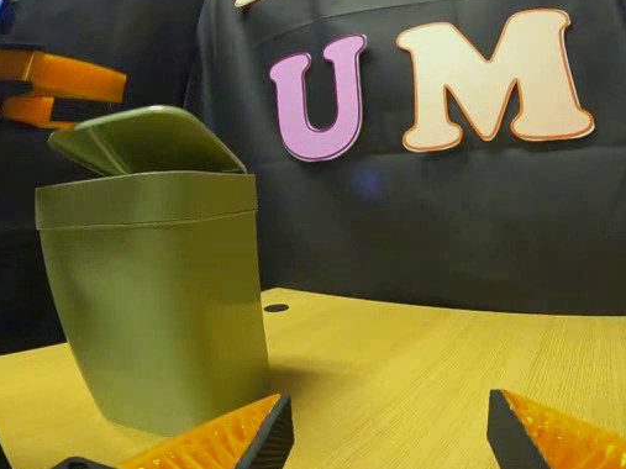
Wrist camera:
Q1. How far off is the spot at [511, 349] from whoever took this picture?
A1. 51.4 cm.

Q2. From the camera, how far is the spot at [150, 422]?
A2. 35.4 cm.

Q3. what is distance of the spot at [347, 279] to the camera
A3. 92.5 cm.

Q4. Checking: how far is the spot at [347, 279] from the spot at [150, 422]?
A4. 64.1 cm.

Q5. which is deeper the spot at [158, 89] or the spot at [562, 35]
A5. The spot at [158, 89].

